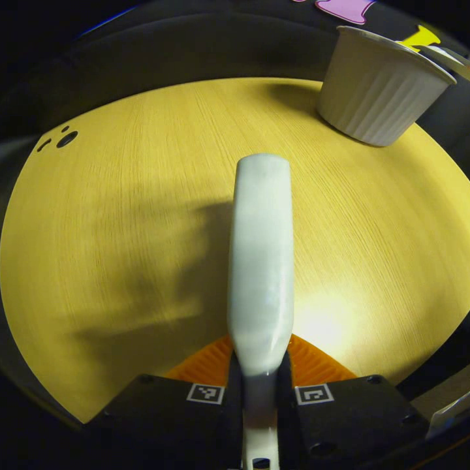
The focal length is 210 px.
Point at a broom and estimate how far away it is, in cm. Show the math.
Location: (261, 261)
Endpoints: (227, 311), (293, 312)
Size in pixels = √((293 - 227)² + (312 - 311)²) = 66 px
True size ≈ 3.3 cm
Distance = focal length × true size / size in pixels = 210 × 3.3 / 66 = 10.5 cm
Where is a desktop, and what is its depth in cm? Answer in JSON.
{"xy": [114, 228], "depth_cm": 16.9}
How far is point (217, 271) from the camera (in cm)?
17.3
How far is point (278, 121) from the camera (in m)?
0.249
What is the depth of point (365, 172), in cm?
23.4
